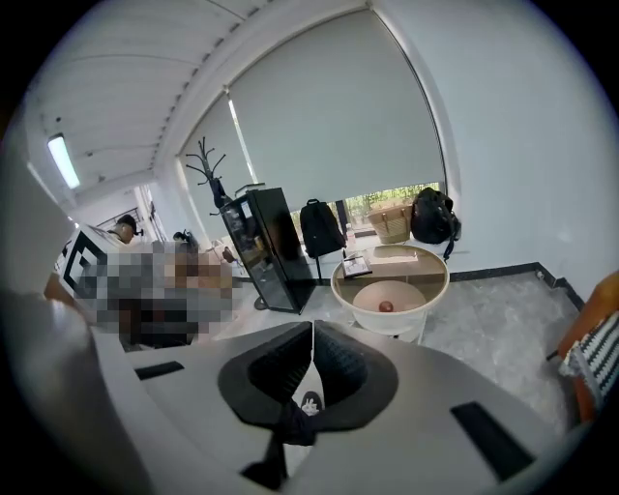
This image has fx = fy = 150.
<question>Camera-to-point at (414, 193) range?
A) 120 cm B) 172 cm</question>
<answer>A) 120 cm</answer>
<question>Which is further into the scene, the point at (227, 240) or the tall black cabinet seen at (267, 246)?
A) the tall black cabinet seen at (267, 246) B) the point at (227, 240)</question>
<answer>B) the point at (227, 240)</answer>
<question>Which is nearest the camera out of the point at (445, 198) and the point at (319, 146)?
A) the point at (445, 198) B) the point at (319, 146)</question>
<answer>A) the point at (445, 198)</answer>
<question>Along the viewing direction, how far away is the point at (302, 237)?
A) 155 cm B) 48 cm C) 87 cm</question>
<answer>A) 155 cm</answer>
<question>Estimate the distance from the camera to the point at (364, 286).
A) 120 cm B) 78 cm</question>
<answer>B) 78 cm</answer>
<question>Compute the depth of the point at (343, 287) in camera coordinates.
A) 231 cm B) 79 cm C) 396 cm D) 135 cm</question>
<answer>B) 79 cm</answer>
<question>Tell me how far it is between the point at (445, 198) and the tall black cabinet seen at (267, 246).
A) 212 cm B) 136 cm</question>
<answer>B) 136 cm</answer>
